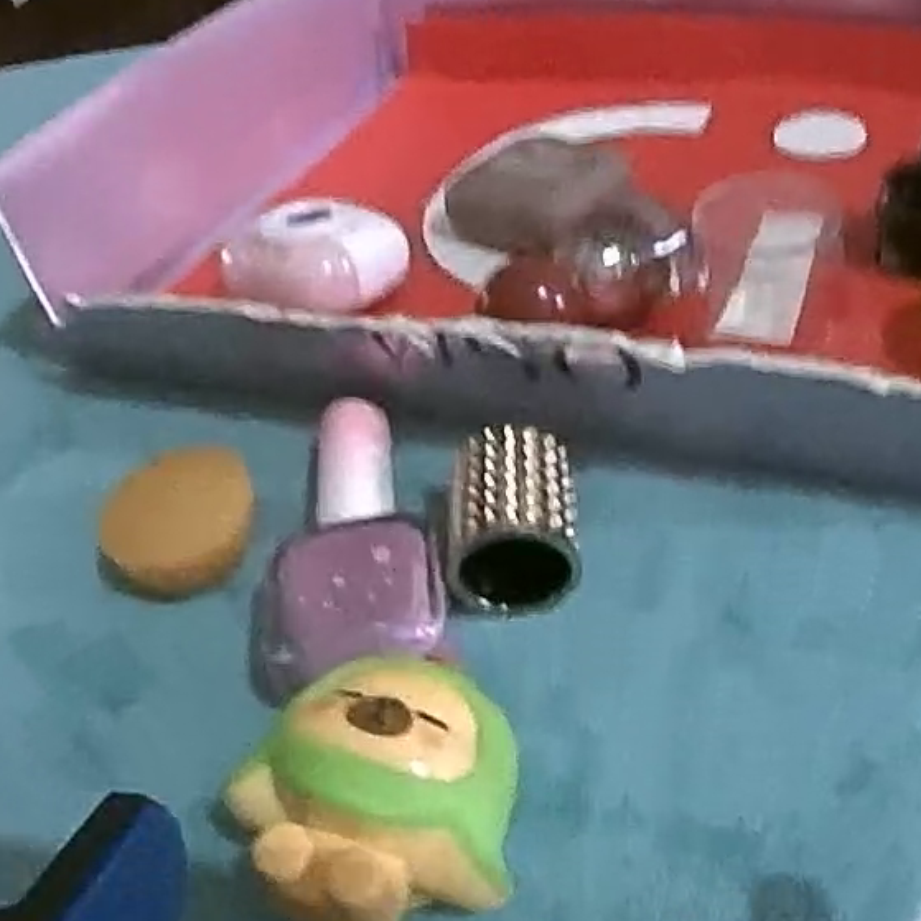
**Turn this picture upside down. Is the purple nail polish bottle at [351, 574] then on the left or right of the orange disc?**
left

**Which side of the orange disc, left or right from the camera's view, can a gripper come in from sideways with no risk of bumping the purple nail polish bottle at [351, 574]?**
left

